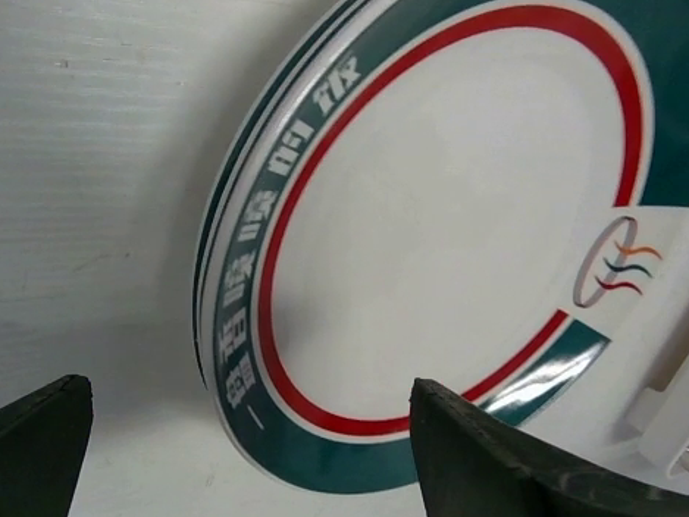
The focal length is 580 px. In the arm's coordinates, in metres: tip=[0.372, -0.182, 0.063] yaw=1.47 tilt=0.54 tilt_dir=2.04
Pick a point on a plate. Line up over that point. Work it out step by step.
Plate: pixel (463, 196)
Where the gripper would land: (227, 363)
Offset right in the picture ≈ 0.087 m
Offset up in the picture ≈ 0.029 m
Picture right, in the arm's axes = (cos(yaw), sin(yaw)) = (cos(1.47), sin(1.47)) = (0.101, 0.995)
Picture up, in the arm's axes = (-sin(yaw), cos(yaw)) = (-0.995, 0.101)
Move = offset right * picture right + offset up * picture up = 0.087 * (0.101, 0.995) + 0.029 * (-0.995, 0.101) = (-0.020, 0.089) m
New position = tip + move = (0.372, -0.182) + (-0.020, 0.089) = (0.352, -0.093) m
Length of the move = sqrt((-0.020)^2 + 0.089^2) = 0.091 m
Lined up already (within 0.02 m)? 0.091 >= 0.02, so no
